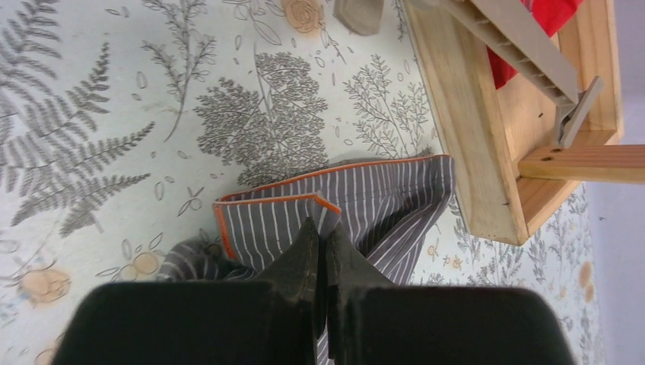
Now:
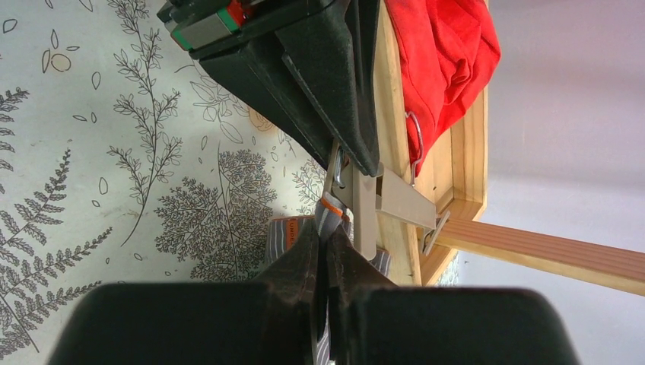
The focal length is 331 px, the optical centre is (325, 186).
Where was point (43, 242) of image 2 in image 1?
[94, 129]
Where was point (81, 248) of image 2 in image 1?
[127, 139]
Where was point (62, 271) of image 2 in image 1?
[113, 159]
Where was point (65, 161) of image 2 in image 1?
[104, 53]
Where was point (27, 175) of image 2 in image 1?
[72, 64]
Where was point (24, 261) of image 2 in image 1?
[80, 145]
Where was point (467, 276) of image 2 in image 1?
[605, 236]
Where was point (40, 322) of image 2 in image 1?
[100, 204]
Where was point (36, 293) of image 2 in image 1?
[94, 177]
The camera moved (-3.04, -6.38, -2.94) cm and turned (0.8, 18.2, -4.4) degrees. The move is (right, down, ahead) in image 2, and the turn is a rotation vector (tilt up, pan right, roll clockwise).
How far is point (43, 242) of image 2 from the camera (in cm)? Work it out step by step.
Match in image 1: (94, 129)
Lens distortion: small
Without the rotation = (94, 129) rotated by (-0.8, -18.2, 4.4) degrees = (-107, 85)
Disparity in y = 85 − 242 = -157 px
Pixels from centre = 85 − 186 = -101 px
Depth = (focal length × move down − pixels from centre × move ahead) ÷ disparity = (331 × (-6.38) − (-101) × (-2.94)) ÷ (-157) = (-2111.78 − 296.94) ÷ (-157) = -2408.72 ÷ (-157) = 15.3 cm
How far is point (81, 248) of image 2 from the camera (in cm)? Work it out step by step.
Match in image 1: (127, 139)
Lens distortion: small
Without the rotation = (127, 139) rotated by (-0.8, -18.2, 4.4) degrees = (-50, 106)
Disparity in y = 106 − 248 = -142 px
Pixels from centre = 106 − 186 = -80 px
Depth = (focal length × move down − pixels from centre × move ahead) ÷ disparity = (331 × (-6.38) − (-80) × (-2.94)) ÷ (-142) = (-2111.78 − 235.2) ÷ (-142) = -2346.98 ÷ (-142) = 16.5 cm
